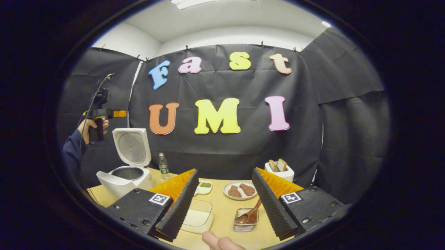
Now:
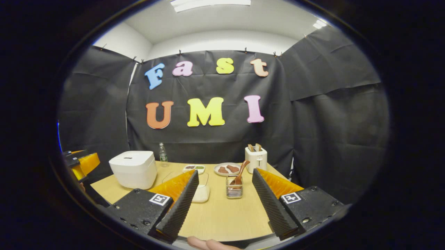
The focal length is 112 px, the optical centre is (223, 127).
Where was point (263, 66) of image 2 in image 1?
[285, 62]
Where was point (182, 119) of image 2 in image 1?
[189, 125]
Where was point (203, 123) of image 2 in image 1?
[214, 129]
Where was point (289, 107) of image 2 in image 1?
[317, 111]
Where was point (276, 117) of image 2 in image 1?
[302, 124]
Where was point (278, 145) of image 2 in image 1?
[302, 157]
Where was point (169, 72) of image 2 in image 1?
[175, 70]
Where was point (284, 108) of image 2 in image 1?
[311, 113]
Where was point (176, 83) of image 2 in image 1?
[182, 82]
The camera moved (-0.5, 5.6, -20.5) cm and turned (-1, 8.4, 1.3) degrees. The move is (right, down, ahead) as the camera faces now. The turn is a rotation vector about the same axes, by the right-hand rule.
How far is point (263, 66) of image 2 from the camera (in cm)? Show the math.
In image 1: (285, 62)
Lens distortion: too large to triangulate
Depth ~ 108.9 cm
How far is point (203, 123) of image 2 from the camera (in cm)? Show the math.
In image 1: (214, 129)
Lens distortion: small
Without the rotation = (214, 129) rotated by (1, -8.4, -1.3) degrees = (197, 127)
Parallax in x = 197 - 203 = -6 px, too small to triangulate
Depth ~ 103.1 cm
